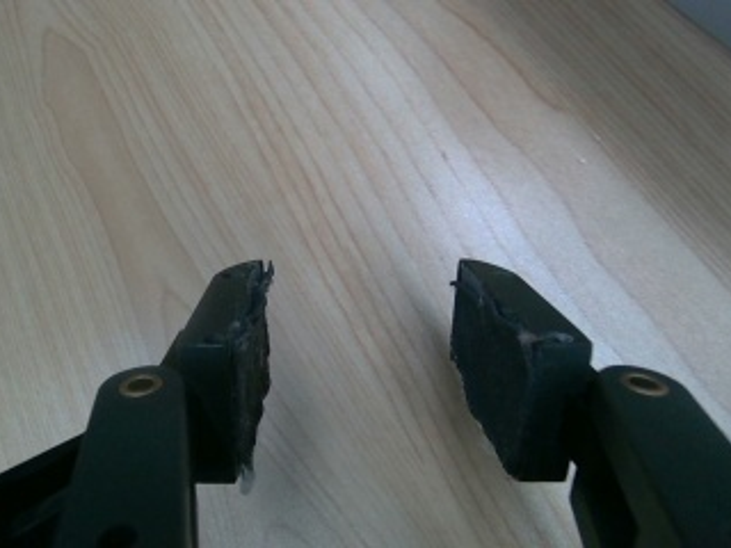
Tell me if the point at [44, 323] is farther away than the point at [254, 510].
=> yes
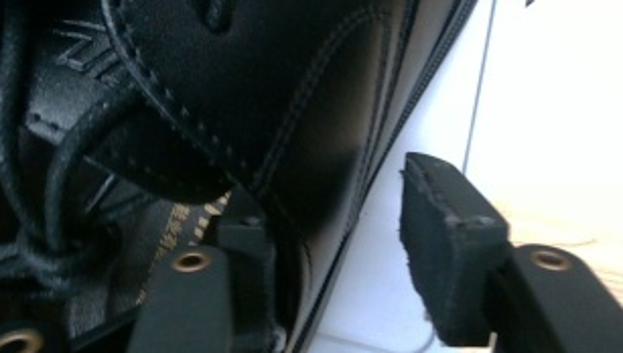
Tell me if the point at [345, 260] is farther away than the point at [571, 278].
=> yes
